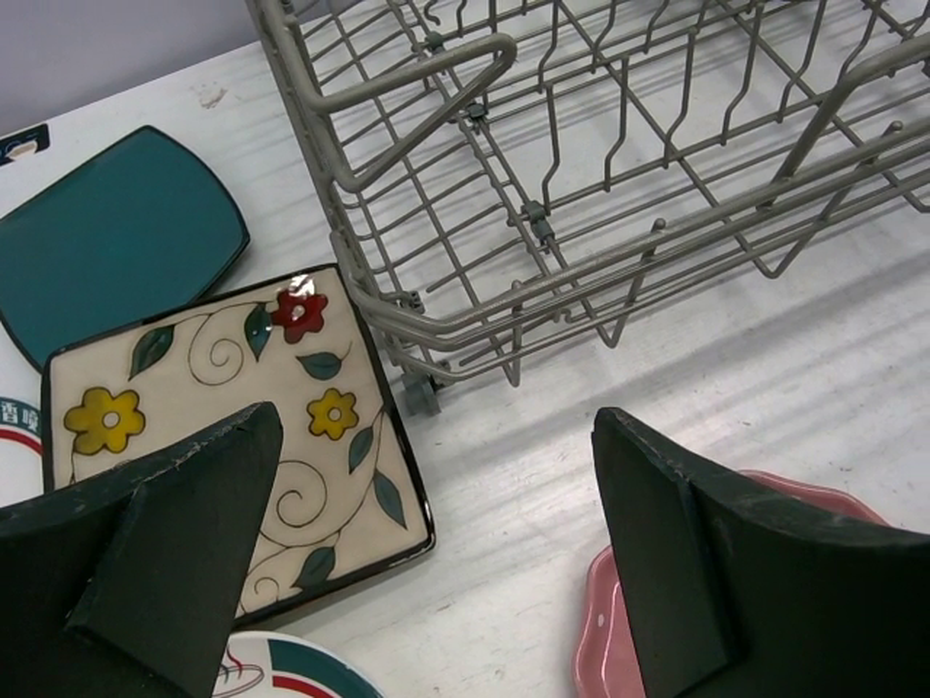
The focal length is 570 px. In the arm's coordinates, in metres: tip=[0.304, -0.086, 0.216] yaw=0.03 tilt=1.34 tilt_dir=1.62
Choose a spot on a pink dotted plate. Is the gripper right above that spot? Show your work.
Pink dotted plate: pixel (618, 647)
Spot straight below the gripper: (479, 536)
Error right in the picture ≈ 0.072 m
Error up in the picture ≈ -0.057 m
Picture right, in the arm's axes = (cos(yaw), sin(yaw)) = (cos(0.03), sin(0.03)) = (1.000, 0.030)
Picture up, in the arm's axes = (-sin(yaw), cos(yaw)) = (-0.030, 1.000)
Move = error right × picture right + error up × picture up = 0.072 × (1.000, 0.030) + (-0.057) × (-0.030, 1.000) = (0.074, -0.055) m
New position = tip + move = (0.304, -0.086) + (0.074, -0.055) = (0.378, -0.141) m
Length of the move = √(0.074² + (-0.055)²) = 0.092 m
Lined up (within 0.02 m)? 0.092 ≥ 0.02, so no
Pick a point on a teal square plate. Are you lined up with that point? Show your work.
Teal square plate: pixel (122, 240)
Spot straight below the gripper: (479, 536)
Error right in the picture ≈ -0.266 m
Error up in the picture ≈ 0.214 m
Picture right, in the arm's axes = (cos(yaw), sin(yaw)) = (cos(0.03), sin(0.03)) = (1.000, 0.030)
Picture up, in the arm's axes = (-sin(yaw), cos(yaw)) = (-0.030, 1.000)
Move = error right × picture right + error up × picture up = -0.266 × (1.000, 0.030) + 0.214 × (-0.030, 1.000) = (-0.272, 0.206) m
New position = tip + move = (0.304, -0.086) + (-0.272, 0.206) = (0.032, 0.120) m
Length of the move = √((-0.272)² + 0.206²) = 0.341 m
Lined up (within 0.02 m)? 0.341 ≥ 0.02, so no
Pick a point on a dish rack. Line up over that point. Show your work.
Dish rack: pixel (581, 175)
Spot straight below the gripper: (479, 536)
Error right in the picture ≈ 0.082 m
Error up in the picture ≈ 0.257 m
Picture right, in the arm's axes = (cos(yaw), sin(yaw)) = (cos(0.03), sin(0.03)) = (1.000, 0.030)
Picture up, in the arm's axes = (-sin(yaw), cos(yaw)) = (-0.030, 1.000)
Move = error right × picture right + error up × picture up = 0.082 × (1.000, 0.030) + 0.257 × (-0.030, 1.000) = (0.074, 0.259) m
New position = tip + move = (0.304, -0.086) + (0.074, 0.259) = (0.378, 0.173) m
Length of the move = √(0.074² + 0.259²) = 0.269 m
Lined up before moving (within 0.02 m)? 0.269 ≥ 0.02, so no
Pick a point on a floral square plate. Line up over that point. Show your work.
Floral square plate: pixel (298, 381)
Spot straight below the gripper: (479, 536)
Error right in the picture ≈ -0.116 m
Error up in the picture ≈ 0.097 m
Picture right, in the arm's axes = (cos(yaw), sin(yaw)) = (cos(0.03), sin(0.03)) = (1.000, 0.030)
Picture up, in the arm's axes = (-sin(yaw), cos(yaw)) = (-0.030, 1.000)
Move = error right × picture right + error up × picture up = -0.116 × (1.000, 0.030) + 0.097 × (-0.030, 1.000) = (-0.119, 0.094) m
New position = tip + move = (0.304, -0.086) + (-0.119, 0.094) = (0.185, 0.008) m
Length of the move = √((-0.119)² + 0.094²) = 0.152 m
Lined up before moving (within 0.02 m)? 0.152 ≥ 0.02, so no
